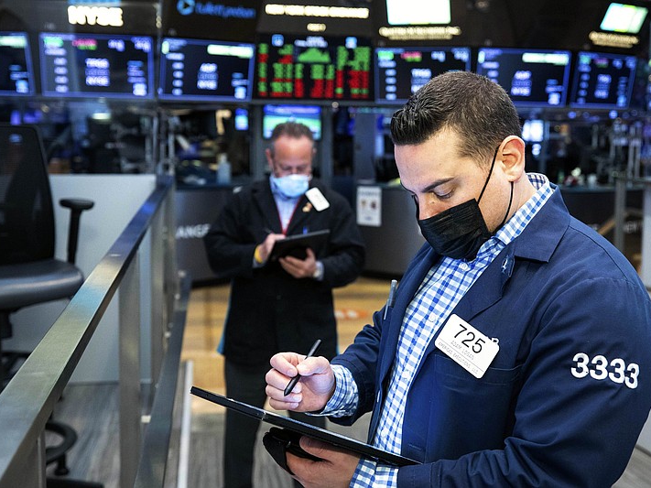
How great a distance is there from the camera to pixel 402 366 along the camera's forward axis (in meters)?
1.41

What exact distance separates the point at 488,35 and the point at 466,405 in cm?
622

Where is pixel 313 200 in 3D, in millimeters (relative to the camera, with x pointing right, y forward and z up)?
(-48, 3138, 173)

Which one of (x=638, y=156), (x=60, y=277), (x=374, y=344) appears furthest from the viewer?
(x=638, y=156)

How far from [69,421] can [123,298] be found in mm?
2095

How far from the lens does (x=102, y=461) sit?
3.54m

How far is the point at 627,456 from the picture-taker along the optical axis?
1.18 metres

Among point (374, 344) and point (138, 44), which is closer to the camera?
point (374, 344)

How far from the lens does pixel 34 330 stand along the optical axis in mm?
4291

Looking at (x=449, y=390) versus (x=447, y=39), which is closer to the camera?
(x=449, y=390)

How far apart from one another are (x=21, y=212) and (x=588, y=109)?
5706 mm

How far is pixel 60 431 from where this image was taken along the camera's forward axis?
135 inches

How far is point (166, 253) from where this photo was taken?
404 cm

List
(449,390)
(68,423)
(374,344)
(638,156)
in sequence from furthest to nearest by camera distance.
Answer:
(638,156) → (68,423) → (374,344) → (449,390)

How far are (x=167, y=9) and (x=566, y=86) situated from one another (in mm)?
3678

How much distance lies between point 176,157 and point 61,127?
2.94 metres

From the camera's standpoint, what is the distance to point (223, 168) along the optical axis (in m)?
7.93

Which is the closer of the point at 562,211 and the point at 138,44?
the point at 562,211

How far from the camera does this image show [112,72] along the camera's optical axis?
14.9 feet

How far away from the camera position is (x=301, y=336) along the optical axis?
312cm

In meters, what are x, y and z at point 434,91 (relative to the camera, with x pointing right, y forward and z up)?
(0.18, 1.28, 0.25)

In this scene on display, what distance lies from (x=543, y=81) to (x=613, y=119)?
1.56 metres

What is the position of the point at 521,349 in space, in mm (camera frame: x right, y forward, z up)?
(312, 1239, -168)
